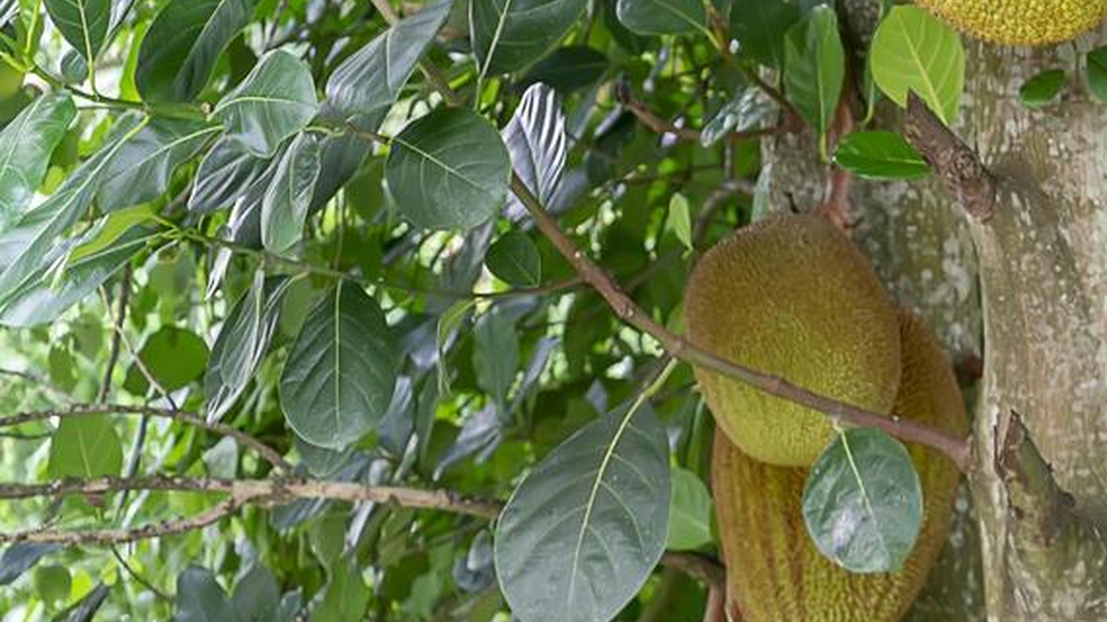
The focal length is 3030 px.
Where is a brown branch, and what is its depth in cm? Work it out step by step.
Pixel: (728, 366)
Opposite edges: (514, 195), (969, 471)
Span in the image = sqrt((969 - 514)^2 + (471 - 195)^2) = 532 px
Real span ≈ 34.9 cm
Distance from the camera = focal length * real span / span in the image = 3030 * 34.9 / 532 = 198.8 cm
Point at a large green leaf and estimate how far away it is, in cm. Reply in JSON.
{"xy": [586, 525], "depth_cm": 197.3}
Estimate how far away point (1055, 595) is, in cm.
189.3
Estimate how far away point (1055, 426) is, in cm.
191.5
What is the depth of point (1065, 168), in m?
1.94
